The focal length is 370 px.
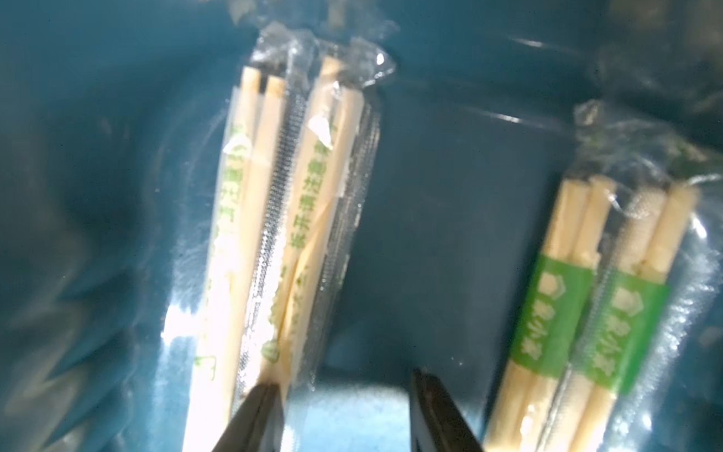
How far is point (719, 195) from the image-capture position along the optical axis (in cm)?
9.3

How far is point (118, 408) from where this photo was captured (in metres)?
0.10

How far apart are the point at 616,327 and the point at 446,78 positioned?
0.07 m

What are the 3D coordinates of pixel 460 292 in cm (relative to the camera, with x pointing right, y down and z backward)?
(2.5, 1.5, -10.0)

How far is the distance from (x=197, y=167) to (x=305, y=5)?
0.147 feet

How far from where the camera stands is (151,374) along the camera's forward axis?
10.1cm

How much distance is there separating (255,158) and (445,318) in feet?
0.20

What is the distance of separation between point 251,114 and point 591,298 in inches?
3.73

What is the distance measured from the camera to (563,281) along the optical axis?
0.317 ft

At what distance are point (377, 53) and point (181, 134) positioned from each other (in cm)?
5.1

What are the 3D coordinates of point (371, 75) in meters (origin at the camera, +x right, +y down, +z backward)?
(0.002, -0.033, -0.085)

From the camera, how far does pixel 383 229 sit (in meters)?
0.10

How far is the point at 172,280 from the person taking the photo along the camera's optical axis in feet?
0.32

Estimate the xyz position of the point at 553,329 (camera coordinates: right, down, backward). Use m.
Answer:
(0.048, 0.024, -0.099)

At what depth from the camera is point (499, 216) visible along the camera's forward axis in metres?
0.10

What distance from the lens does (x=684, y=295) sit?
0.10 meters

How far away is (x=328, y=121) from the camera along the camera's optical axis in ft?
0.28
